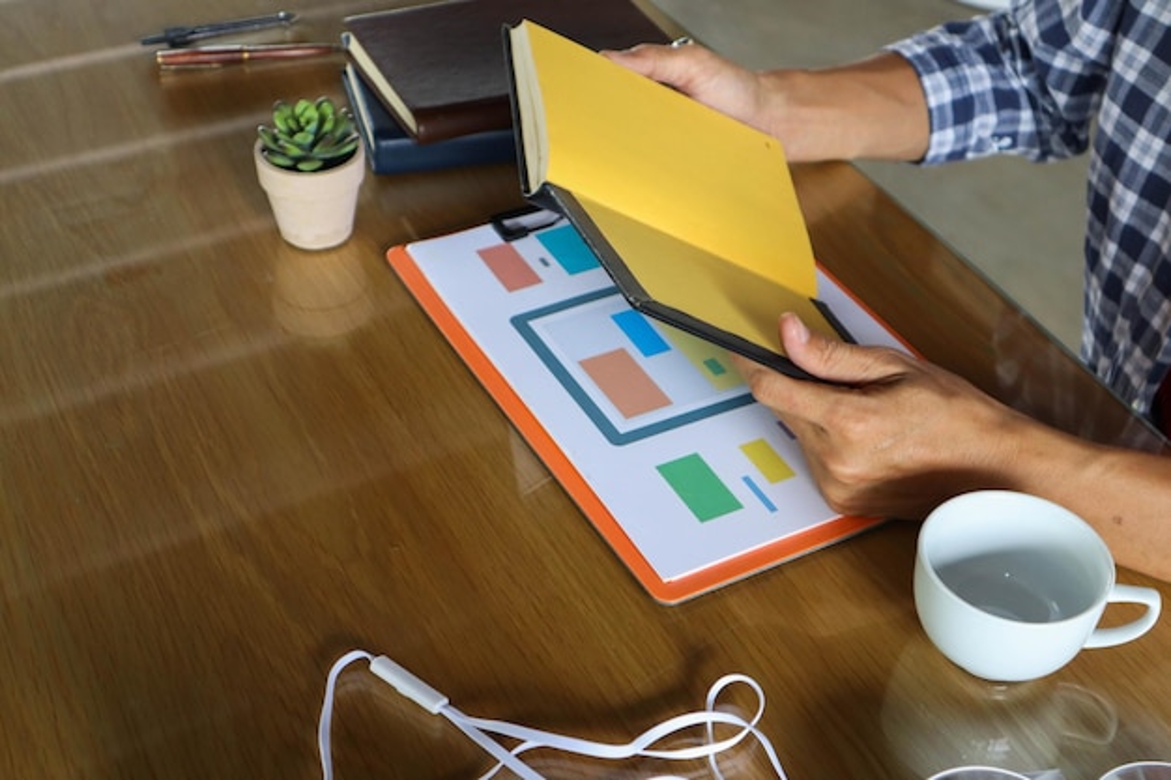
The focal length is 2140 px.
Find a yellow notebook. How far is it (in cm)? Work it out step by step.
Pixel: (666, 197)
Endpoints: (505, 40), (846, 335)
Apparent span = √((846 − 505)² + (335 − 40)²) = 451 px
True span ≈ 25.4 cm
Depth = focal length × true span ÷ apparent span = 2140 × 25.4 ÷ 451 = 120.5 cm
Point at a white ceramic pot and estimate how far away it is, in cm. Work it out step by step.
Pixel: (313, 201)
Endpoints: (260, 186), (356, 208)
Apparent span = √((356 − 260)² + (208 − 186)²) = 98 px
True span ≈ 5.8 cm
Depth = focal length × true span ÷ apparent span = 2140 × 5.8 ÷ 98 = 126.7 cm
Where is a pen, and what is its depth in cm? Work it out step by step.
Pixel: (240, 55)
Endpoints: (156, 60), (341, 47)
Apparent span = √((341 − 156)² + (60 − 47)²) = 185 px
True span ≈ 12.5 cm
Depth = focal length × true span ÷ apparent span = 2140 × 12.5 ÷ 185 = 144.6 cm
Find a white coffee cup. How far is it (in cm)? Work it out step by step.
Pixel: (1018, 586)
Endpoints: (917, 556), (1153, 625)
Apparent span = √((1153 − 917)² + (625 − 556)²) = 246 px
True span ≈ 12.5 cm
Depth = focal length × true span ÷ apparent span = 2140 × 12.5 ÷ 246 = 108.7 cm
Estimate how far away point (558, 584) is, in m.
1.102
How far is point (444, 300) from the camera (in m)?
1.258
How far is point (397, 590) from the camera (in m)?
1.094
